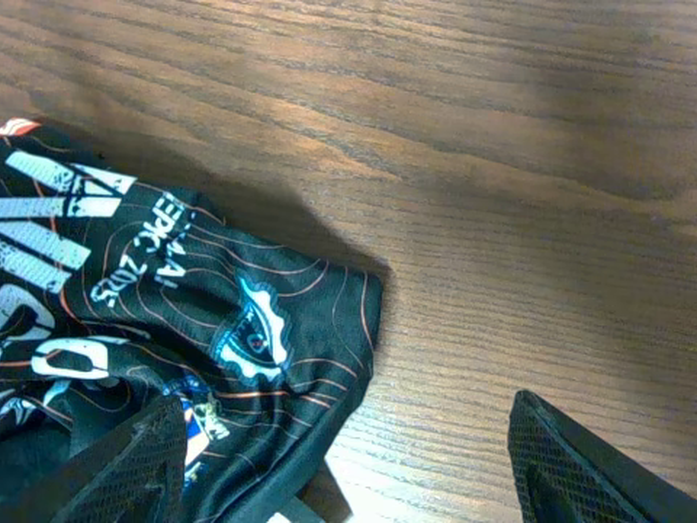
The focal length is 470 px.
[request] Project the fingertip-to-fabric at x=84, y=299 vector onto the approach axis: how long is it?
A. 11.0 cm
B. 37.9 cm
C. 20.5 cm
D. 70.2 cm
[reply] A.
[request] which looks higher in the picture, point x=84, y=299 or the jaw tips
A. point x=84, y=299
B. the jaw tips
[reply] A.
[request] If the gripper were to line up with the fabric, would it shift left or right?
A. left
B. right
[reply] A.
